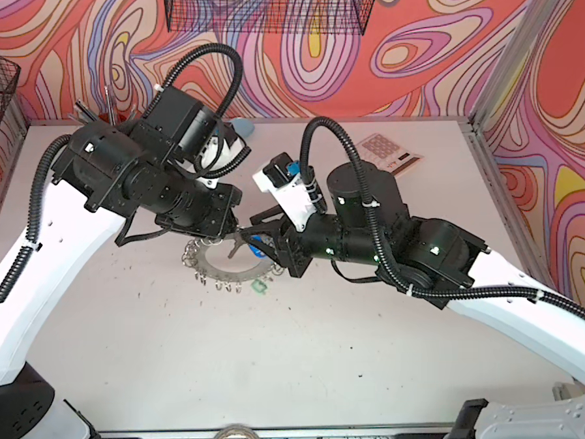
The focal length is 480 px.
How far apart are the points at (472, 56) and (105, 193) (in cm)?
105.9
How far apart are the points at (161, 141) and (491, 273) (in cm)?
35.4
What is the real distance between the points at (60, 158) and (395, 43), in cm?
92.1
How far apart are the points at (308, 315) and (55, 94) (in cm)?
81.4
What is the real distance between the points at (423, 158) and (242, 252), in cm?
63.9
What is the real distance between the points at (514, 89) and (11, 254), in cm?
116.7
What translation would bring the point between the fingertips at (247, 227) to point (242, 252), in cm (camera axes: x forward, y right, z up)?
0.4, -0.7, -3.6
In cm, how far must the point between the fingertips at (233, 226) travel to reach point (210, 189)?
10.2
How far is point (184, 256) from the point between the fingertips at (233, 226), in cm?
10.4
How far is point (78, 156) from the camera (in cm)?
42.9
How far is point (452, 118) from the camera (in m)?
1.295
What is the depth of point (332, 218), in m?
0.583
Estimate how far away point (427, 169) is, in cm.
113.5
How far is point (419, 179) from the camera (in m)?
1.113
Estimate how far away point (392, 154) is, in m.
1.149
